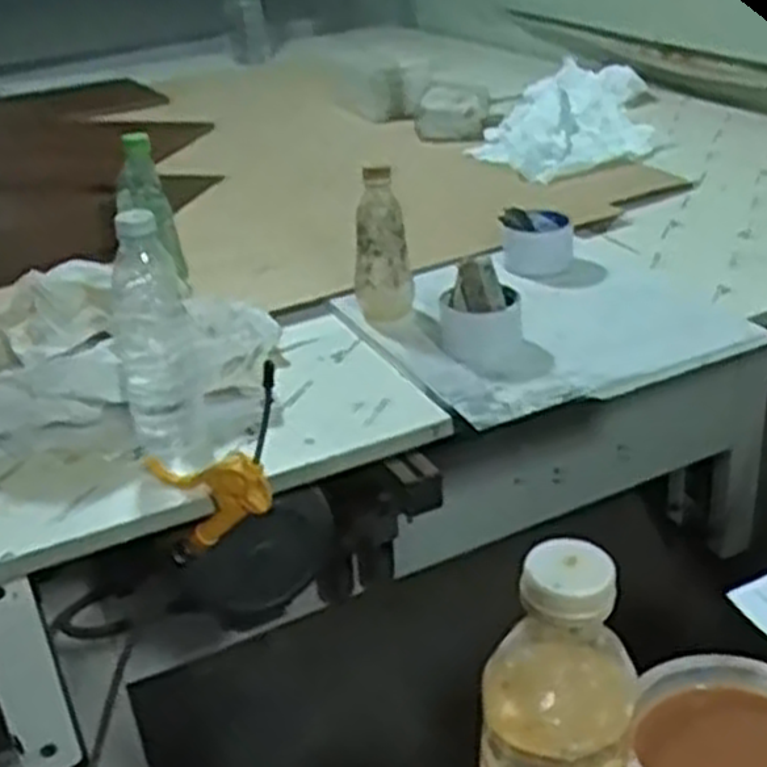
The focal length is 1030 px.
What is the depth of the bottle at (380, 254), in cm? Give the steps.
Opposite edges: (367, 166), (390, 323)
True size ≈ 17.3 cm
Apparent size = √((390 - 367)² + (323 - 166)²) = 159 px
Depth = focal length × true size / apparent size = 1030 × 17.3 / 159 = 112.1 cm
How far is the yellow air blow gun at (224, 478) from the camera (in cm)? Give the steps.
Opposite edges: (271, 360), (176, 564)
True size ≈ 18.7 cm
Apparent size = √((271 - 176)² + (564 - 360)²) = 225 px
Depth = focal length × true size / apparent size = 1030 × 18.7 / 225 = 85.6 cm
